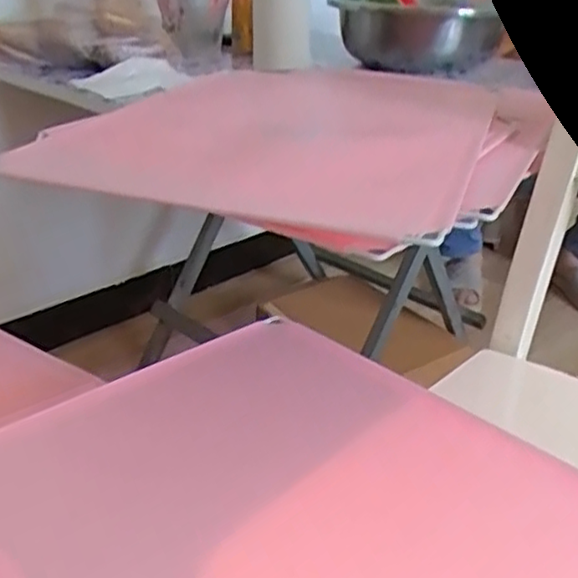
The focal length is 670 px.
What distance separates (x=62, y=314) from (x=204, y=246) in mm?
347

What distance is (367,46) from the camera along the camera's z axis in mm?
1142

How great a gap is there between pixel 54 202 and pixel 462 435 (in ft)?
2.072

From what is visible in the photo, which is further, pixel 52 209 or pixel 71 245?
pixel 71 245

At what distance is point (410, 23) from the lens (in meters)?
1.103

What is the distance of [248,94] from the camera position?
753 millimetres

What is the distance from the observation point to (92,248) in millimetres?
1091

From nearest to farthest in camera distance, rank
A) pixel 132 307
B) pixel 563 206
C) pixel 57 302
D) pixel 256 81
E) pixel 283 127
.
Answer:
pixel 563 206
pixel 283 127
pixel 256 81
pixel 57 302
pixel 132 307

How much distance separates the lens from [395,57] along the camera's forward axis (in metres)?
1.142

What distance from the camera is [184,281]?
127.9 centimetres

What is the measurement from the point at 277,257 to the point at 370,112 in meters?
0.994

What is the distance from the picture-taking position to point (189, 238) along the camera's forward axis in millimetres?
1430

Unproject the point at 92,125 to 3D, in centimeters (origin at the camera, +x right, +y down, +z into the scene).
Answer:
(-18.3, -15.2, 62.0)

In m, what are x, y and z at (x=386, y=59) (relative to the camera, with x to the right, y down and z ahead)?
(0.167, -0.396, 1.150)

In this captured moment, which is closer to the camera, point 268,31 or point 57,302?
point 268,31

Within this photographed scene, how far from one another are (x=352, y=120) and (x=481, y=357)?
0.892 feet

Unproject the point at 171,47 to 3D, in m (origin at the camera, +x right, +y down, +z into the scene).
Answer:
(-0.176, -0.361, 0.994)

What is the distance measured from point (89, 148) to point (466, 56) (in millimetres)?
732

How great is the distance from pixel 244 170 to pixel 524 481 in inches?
14.24

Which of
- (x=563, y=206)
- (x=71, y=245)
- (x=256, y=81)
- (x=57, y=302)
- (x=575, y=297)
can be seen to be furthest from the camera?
(x=575, y=297)

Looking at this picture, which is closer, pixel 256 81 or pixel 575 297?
pixel 256 81

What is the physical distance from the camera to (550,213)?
600 millimetres

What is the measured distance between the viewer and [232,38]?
4.040ft
